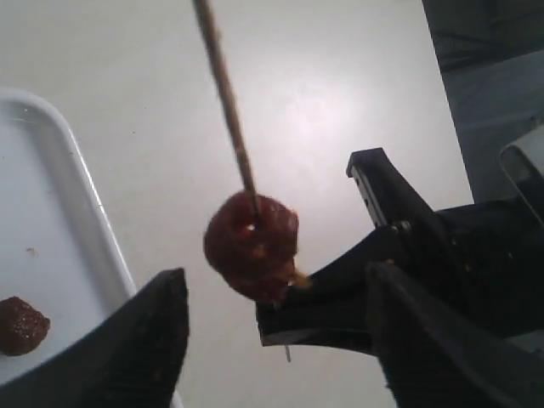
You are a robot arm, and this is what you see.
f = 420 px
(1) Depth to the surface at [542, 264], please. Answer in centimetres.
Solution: 15.9 cm
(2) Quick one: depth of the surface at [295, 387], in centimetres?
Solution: 38.1 cm
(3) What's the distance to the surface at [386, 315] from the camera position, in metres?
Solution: 0.104 m
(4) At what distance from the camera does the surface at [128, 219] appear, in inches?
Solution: 11.1 in
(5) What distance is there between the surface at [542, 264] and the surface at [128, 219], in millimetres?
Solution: 233 mm
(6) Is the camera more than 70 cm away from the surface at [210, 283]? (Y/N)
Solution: N
